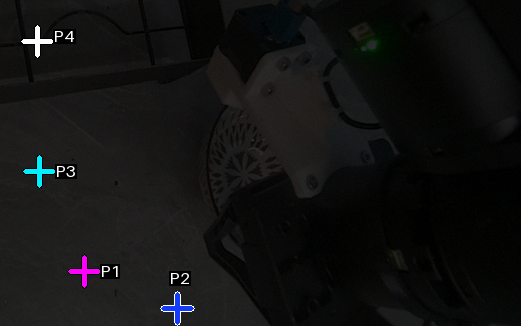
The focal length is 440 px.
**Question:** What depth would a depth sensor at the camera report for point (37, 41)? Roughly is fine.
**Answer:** It's about 277 mm away.

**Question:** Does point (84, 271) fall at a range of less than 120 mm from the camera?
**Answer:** No.

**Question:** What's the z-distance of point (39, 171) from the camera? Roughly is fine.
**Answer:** Point (39, 171) sits about 278 mm away.

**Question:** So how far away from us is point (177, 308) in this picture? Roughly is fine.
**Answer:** I'd estimate 333 mm.

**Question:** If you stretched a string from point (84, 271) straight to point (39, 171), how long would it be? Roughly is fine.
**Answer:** ~71 mm

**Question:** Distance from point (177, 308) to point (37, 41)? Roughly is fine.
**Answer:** ~206 mm

